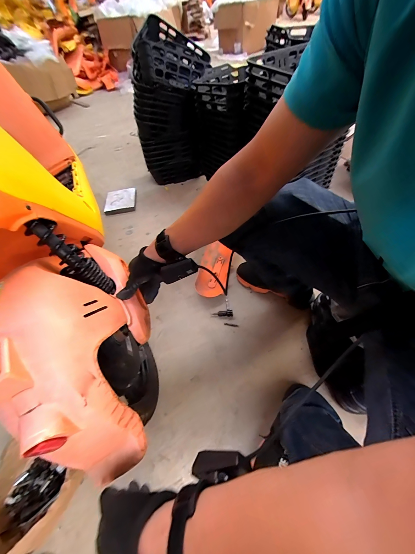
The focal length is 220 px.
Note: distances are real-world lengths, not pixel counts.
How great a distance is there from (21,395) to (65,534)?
0.434 metres

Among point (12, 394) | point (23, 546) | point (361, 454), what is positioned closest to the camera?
point (361, 454)

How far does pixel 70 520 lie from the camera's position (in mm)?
480

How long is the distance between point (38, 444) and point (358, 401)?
0.588m

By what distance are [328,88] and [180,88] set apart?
1003 mm

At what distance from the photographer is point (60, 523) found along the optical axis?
47.9cm

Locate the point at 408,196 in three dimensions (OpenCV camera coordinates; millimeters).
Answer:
(181, -73, 201)

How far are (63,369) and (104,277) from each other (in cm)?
21.2

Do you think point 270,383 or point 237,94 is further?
point 237,94

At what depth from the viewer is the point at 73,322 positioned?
352 millimetres

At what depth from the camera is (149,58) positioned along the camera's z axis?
949 mm

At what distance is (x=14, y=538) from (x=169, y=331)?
1.714ft

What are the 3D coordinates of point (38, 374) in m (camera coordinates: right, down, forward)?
(-0.223, 0.128, 0.292)

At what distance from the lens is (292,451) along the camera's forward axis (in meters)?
0.369

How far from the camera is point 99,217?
700mm

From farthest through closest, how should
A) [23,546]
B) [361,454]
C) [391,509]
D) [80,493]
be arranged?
[80,493] → [23,546] → [361,454] → [391,509]

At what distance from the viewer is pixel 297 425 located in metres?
0.403

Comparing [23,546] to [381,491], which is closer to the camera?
[381,491]

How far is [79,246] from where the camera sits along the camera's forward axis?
57.8 centimetres

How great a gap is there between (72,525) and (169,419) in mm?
269

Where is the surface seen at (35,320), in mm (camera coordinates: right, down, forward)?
(-253, 64, 327)

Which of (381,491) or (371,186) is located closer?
(381,491)

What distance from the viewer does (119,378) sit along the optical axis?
466 mm
